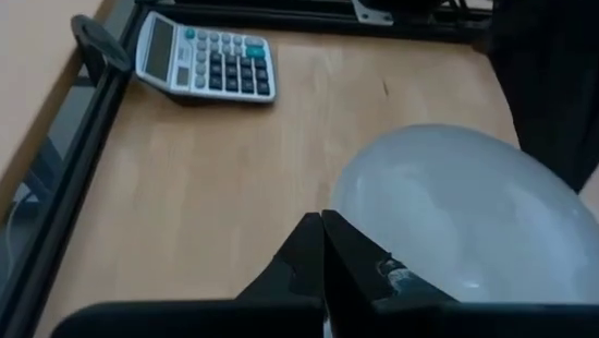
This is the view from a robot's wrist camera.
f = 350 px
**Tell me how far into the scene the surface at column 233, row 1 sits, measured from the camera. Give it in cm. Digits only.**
48.3

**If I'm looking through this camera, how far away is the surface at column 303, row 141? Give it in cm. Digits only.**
35.9

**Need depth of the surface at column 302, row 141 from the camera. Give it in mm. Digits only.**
359

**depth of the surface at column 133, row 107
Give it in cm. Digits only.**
35.7

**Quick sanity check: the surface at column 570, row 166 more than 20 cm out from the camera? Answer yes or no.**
No.

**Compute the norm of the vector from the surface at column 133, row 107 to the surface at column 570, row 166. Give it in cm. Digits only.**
35.8

